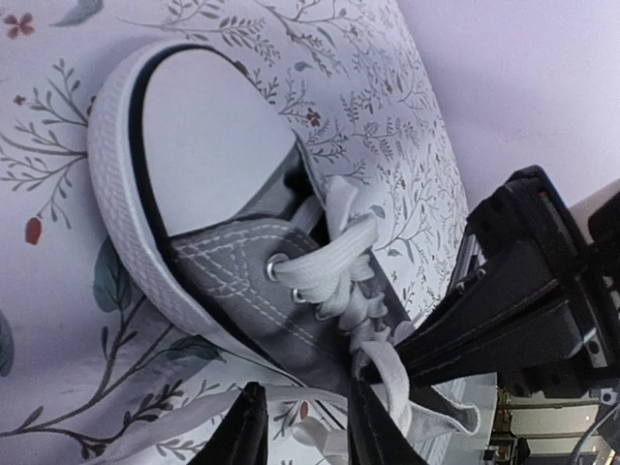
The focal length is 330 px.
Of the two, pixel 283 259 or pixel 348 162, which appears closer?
pixel 283 259

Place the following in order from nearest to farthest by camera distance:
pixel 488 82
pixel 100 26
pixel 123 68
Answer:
pixel 123 68 < pixel 100 26 < pixel 488 82

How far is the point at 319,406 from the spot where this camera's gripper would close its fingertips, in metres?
0.087

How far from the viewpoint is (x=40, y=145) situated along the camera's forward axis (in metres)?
0.080

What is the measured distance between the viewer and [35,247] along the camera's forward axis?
76mm

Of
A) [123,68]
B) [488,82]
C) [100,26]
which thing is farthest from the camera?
[488,82]

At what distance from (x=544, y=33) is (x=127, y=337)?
697 millimetres

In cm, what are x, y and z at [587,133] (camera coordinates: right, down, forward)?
(53.4, -18.0, 45.5)

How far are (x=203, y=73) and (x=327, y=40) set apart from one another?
0.654 ft

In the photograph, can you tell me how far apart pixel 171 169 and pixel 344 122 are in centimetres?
18.4

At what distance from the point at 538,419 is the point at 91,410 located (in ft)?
17.987

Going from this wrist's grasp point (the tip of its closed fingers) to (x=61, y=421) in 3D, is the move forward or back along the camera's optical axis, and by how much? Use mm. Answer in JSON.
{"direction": "back", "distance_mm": 23}

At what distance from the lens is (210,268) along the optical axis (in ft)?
0.281

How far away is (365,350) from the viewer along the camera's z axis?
0.360ft

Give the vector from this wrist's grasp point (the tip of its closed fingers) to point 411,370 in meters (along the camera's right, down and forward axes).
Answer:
(0.037, -0.001, 0.013)

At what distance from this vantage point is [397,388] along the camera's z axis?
0.098 metres

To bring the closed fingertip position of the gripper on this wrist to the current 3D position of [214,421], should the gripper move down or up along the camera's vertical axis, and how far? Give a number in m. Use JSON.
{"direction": "down", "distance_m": 0.027}

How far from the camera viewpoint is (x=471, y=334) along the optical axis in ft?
0.333

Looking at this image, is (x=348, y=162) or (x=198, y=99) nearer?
(x=198, y=99)

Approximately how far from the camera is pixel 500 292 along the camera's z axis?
10.1 cm

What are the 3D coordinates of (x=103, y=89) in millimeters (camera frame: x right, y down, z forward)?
(-57, -39, 75)

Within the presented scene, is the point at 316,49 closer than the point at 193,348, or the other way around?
the point at 193,348

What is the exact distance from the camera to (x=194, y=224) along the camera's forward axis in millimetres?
82

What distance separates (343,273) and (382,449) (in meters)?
0.057

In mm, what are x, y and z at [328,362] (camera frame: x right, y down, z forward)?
(8, 50, 115)

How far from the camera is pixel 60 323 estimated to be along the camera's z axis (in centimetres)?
7.9

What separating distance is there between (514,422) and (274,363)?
5.425m
